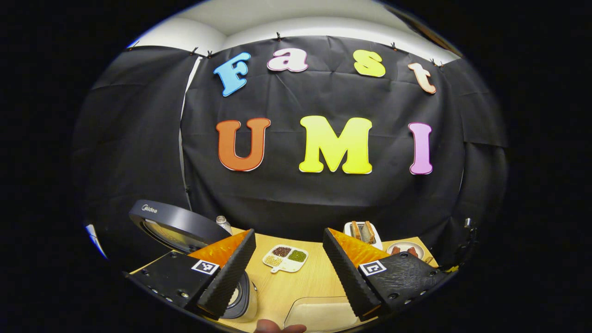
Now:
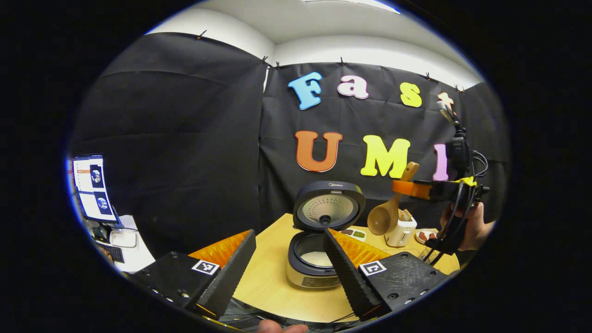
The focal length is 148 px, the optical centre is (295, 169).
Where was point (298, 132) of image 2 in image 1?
[219, 124]
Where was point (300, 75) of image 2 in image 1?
[228, 58]
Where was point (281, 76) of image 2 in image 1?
[211, 64]
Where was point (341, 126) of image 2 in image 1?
[269, 108]
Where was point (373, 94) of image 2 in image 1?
[314, 65]
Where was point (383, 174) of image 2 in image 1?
[332, 169]
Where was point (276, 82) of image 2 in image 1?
[204, 72]
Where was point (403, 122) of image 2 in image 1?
[360, 96]
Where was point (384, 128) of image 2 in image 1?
[330, 106]
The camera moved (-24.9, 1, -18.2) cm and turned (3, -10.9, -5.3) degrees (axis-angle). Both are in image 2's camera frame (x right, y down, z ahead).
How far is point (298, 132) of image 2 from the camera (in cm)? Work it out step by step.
In image 1: (219, 124)
Lens distortion: too large to triangulate
Depth by eye ~ 91.0 cm
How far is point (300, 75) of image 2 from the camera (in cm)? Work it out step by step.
In image 1: (228, 58)
Lens distortion: too large to triangulate
Depth by eye ~ 85.8 cm
